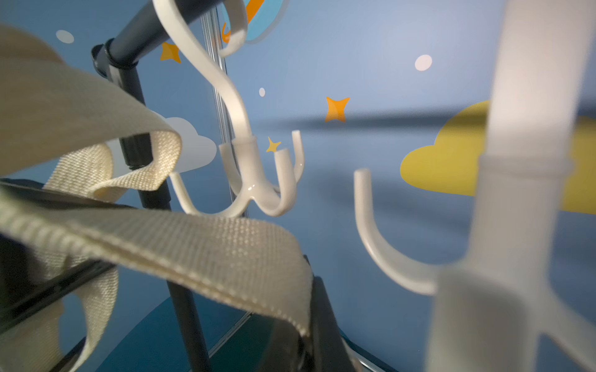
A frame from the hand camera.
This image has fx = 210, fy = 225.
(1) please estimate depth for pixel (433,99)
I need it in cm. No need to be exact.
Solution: roughly 31 centimeters
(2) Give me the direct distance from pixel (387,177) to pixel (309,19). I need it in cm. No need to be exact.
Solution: roughly 32 centimeters
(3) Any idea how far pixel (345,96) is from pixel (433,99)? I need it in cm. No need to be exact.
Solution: roughly 15 centimeters
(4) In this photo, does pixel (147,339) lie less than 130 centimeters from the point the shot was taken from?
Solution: yes
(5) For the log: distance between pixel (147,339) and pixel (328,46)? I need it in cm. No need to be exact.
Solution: roughly 80 centimeters
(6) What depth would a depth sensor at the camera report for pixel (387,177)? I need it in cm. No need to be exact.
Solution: roughly 39 centimeters
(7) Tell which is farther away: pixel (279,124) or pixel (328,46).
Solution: pixel (279,124)
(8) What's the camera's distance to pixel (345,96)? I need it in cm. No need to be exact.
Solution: roughly 40 centimeters
